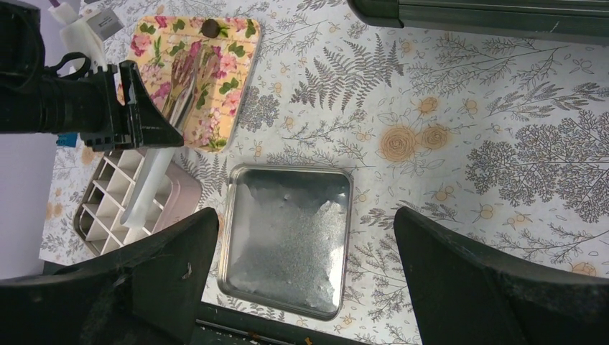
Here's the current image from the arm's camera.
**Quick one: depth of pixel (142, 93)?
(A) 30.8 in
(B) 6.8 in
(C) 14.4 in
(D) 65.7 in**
C

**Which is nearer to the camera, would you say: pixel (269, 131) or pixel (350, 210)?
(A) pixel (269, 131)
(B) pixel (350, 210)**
B

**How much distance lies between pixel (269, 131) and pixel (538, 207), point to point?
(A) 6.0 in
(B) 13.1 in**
B

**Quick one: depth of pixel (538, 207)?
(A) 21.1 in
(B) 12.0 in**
B

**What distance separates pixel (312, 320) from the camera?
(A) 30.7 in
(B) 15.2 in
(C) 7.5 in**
B

